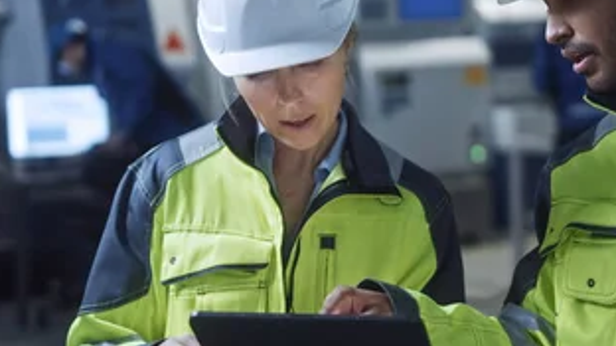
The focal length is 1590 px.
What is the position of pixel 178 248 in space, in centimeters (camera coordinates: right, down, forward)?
(-16, 9, 198)

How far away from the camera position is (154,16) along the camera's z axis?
9.58 m

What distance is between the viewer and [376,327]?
1687 mm

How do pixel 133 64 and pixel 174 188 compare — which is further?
pixel 133 64

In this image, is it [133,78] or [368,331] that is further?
[133,78]

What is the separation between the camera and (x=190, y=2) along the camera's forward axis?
970 centimetres

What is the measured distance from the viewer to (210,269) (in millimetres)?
1952

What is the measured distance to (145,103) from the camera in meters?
7.76

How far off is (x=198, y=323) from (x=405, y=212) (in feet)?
1.23

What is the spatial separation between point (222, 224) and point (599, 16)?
0.53 metres

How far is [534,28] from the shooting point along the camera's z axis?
37.1ft

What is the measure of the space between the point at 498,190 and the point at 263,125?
303 inches

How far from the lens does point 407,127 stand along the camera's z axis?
8449mm

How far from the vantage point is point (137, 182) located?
6.71 ft

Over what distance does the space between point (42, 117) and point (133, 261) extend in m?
5.57

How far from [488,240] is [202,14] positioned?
7084 millimetres

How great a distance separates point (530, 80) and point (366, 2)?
2.97 meters

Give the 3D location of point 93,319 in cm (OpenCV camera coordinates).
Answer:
(-27, 18, 200)

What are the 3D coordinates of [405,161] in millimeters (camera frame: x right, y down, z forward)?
(127, -15, 2061)

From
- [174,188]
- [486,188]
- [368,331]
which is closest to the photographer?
[368,331]

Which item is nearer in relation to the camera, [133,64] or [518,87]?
[133,64]

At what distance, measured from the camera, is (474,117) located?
8.68 m

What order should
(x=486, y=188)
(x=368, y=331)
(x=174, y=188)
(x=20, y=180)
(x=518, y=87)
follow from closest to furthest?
(x=368, y=331)
(x=174, y=188)
(x=20, y=180)
(x=486, y=188)
(x=518, y=87)
